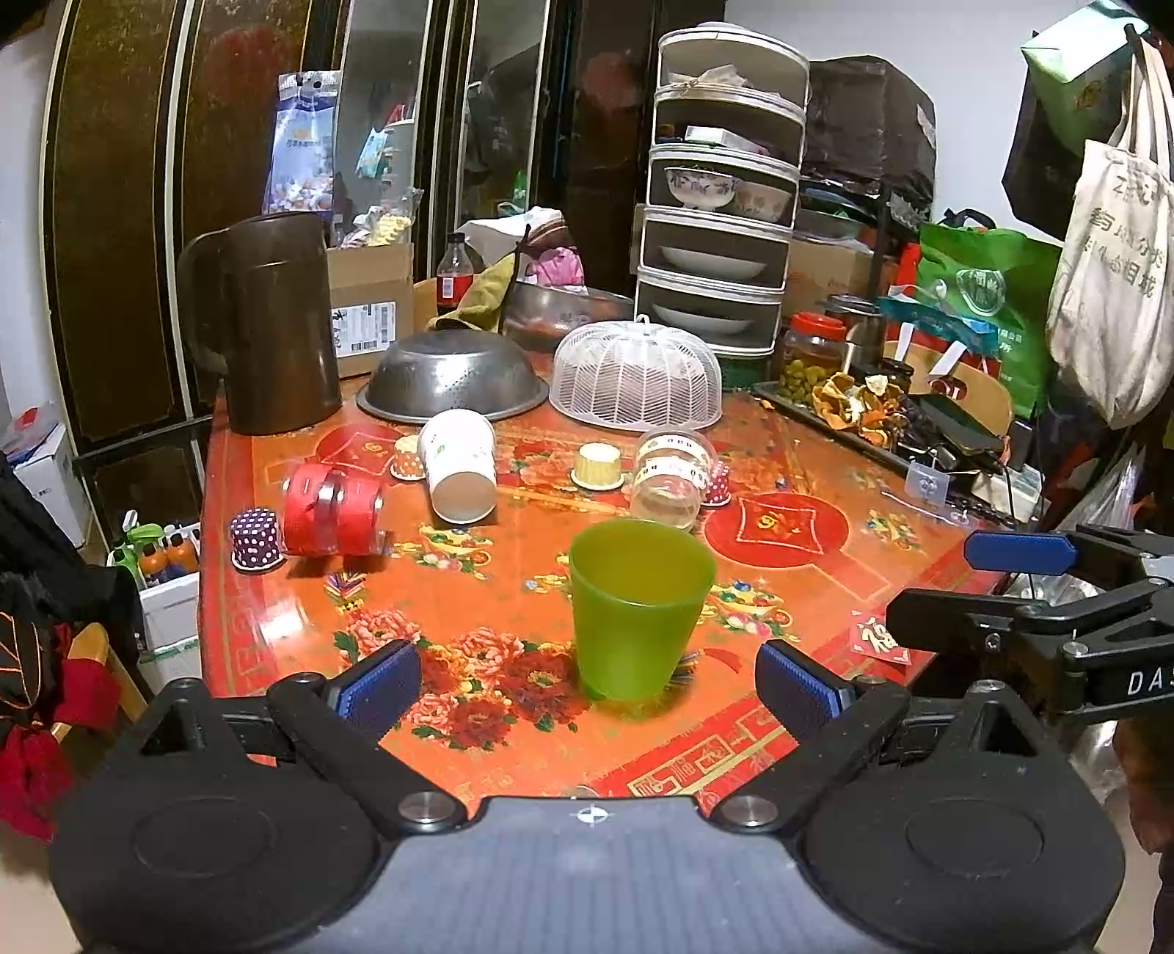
I need the width of the white paper cup at (459, 464).
A) 8.5 cm B) 5.7 cm
Answer:
B
ok so the brown jug at (268, 323) and the tiered dish rack at (723, 191), which one is further away from the camera in this shot
A) the tiered dish rack B) the brown jug
Answer:
A
Would a 13 cm slot accommodate the green plastic cup at (636, 609) widthwise?
A) Yes B) No
Answer:
A
What's the spatial distance between the brown jug at (268, 323) and the white paper cup at (459, 464)?
A) 7.4 cm B) 15.7 cm C) 33.1 cm D) 69.9 cm
Answer:
C
Find the real distance, not the image one, between the green plastic cup at (636, 609) and the steel colander at (456, 374).
A) 160.7 cm B) 70.3 cm C) 46.5 cm D) 106.3 cm
Answer:
C
